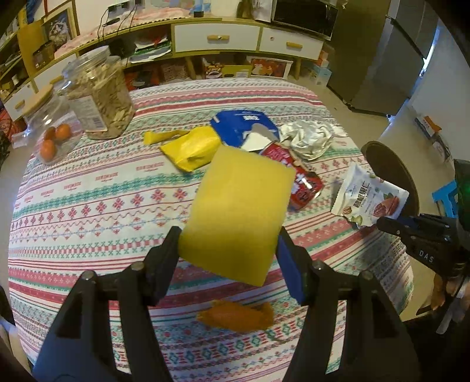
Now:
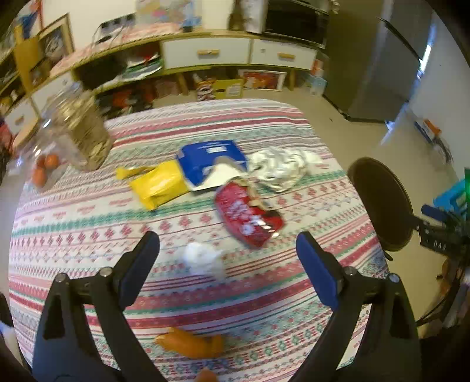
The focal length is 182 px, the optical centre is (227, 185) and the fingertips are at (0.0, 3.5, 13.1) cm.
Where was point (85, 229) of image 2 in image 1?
[105, 198]
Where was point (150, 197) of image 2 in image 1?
[187, 158]
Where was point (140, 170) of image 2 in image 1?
[171, 135]
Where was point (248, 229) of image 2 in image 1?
[294, 187]
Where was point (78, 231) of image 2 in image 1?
[96, 201]
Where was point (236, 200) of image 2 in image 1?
[282, 159]
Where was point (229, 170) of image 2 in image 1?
[262, 138]
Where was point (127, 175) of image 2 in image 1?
[156, 140]
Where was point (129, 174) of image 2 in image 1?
[158, 139]
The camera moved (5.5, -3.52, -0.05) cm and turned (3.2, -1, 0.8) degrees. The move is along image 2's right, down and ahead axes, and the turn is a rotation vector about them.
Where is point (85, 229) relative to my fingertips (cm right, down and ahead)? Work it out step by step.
Same point in image 1: (105, 198)
Lens distortion: too large to triangulate
Estimated depth ≈ 20.2 cm
Right of the camera ≈ -21.1 cm
Down from the camera ≈ 6.6 cm
Offset = (right, down, depth) − fingertips = (-21.1, 6.6, 20.2) − (0.0, 3.5, 13.1) = (-21.1, 3.1, 7.1) cm
Is that point where the fingertips would close? no
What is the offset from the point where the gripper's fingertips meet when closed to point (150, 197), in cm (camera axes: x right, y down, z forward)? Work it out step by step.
Same point in image 1: (187, 158)
Lens distortion: too large to triangulate
Estimated depth ≈ 22.3 cm
Right of the camera ≈ -10.0 cm
Down from the camera ≈ 1.6 cm
Offset = (right, down, depth) − fingertips = (-10.0, 1.6, 22.3) − (0.0, 3.5, 13.1) = (-10.0, -1.9, 9.2) cm
Is that point where the fingertips would close? no
